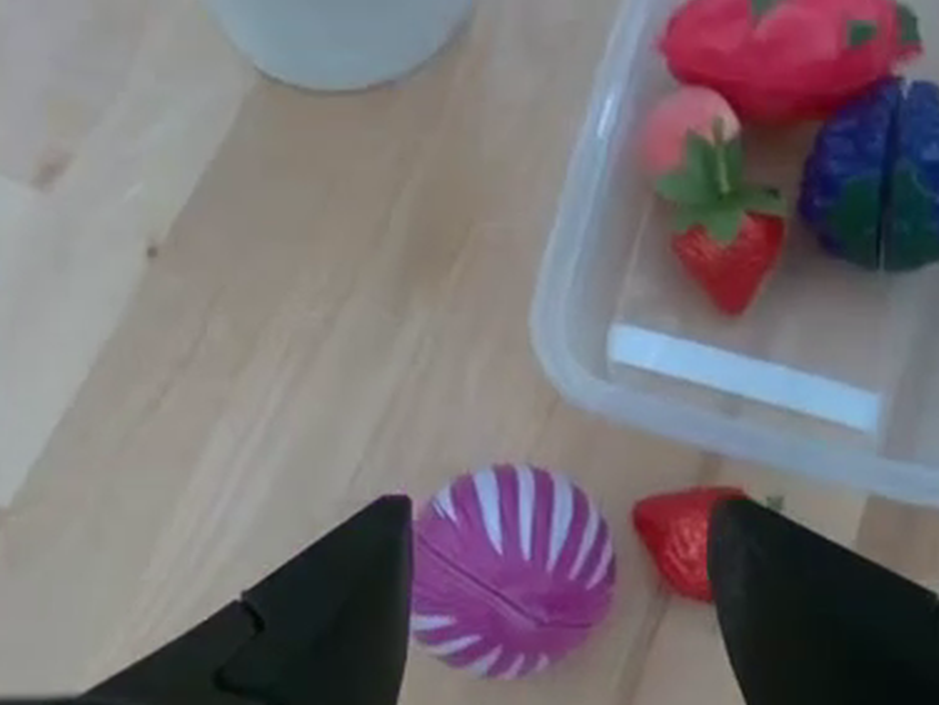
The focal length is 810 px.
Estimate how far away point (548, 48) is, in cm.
28.0
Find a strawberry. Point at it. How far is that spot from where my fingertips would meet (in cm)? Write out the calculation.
Where the fingertips would meet: pixel (568, 539), depth ≈ 11.0 cm
Strawberry: pixel (727, 238), depth ≈ 22.1 cm
Forward = object depth − fingertip depth = 22.1 − 11.0 = 11.1 cm
Right of the fingertips ≈ 5.4 cm
Down from the fingertips ≈ -6.3 cm
Total distance = √(forward² + right² + down²) = √(11.1² + 5.4² + (-6.3)²) = 13.9 cm
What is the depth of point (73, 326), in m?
0.26
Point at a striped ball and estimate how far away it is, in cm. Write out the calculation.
Pixel: (513, 598)
Edges: (511, 466), (511, 676)
Size in pixels = 676 − 466 = 210 px
True size ≈ 5.1 cm
Distance = focal length × true size / size in pixels = 810 × 5.1 / 210 = 19.7 cm
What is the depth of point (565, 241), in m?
0.26
